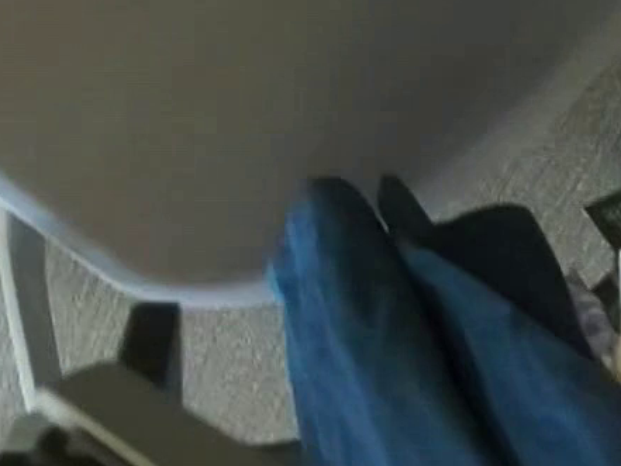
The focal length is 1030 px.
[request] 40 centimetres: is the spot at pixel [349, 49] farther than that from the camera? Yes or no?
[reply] Yes.
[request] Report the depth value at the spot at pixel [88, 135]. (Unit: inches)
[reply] 25.9 inches.
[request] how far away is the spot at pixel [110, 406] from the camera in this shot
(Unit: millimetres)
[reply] 112 millimetres.
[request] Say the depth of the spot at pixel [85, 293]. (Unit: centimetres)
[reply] 164.9 centimetres.
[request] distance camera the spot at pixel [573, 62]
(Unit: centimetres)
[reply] 68.2 centimetres.
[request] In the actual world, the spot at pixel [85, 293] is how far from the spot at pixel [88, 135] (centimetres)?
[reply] 102.7 centimetres.
